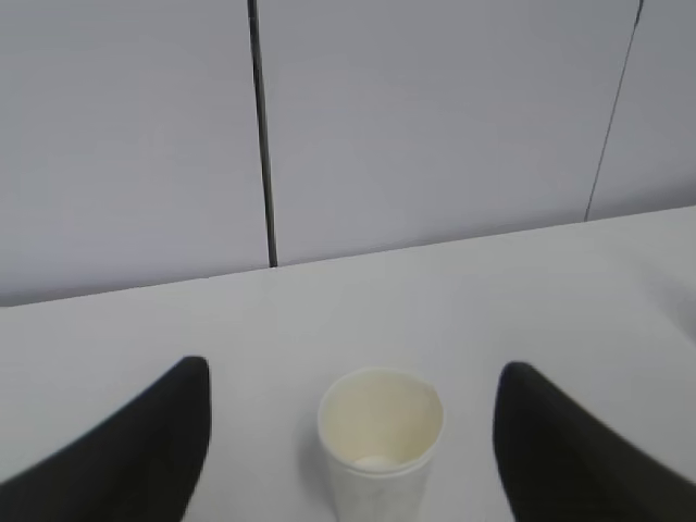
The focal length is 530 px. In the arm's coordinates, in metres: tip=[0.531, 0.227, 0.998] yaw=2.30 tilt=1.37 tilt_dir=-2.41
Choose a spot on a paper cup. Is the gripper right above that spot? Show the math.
Paper cup: pixel (380, 446)
Going straight down, the gripper lands: below the picture
Error right in the picture ≈ 0.011 m
Error up in the picture ≈ 0.152 m
Picture right, in the arm's axes = (cos(yaw), sin(yaw)) = (cos(2.30), sin(2.30)) = (-0.666, 0.746)
Picture up, in the arm's axes = (-sin(yaw), cos(yaw)) = (-0.746, -0.666)
Move = error right × picture right + error up × picture up = 0.011 × (-0.666, 0.746) + 0.152 × (-0.746, -0.666) = (-0.121, -0.093) m
Goal = tip + move = (0.531, 0.227) + (-0.121, -0.093) = (0.410, 0.134) m
Length of the move = √((-0.121)² + (-0.093)²) = 0.153 m
Lined up (within 0.02 m)? 0.153 ≥ 0.02, so no
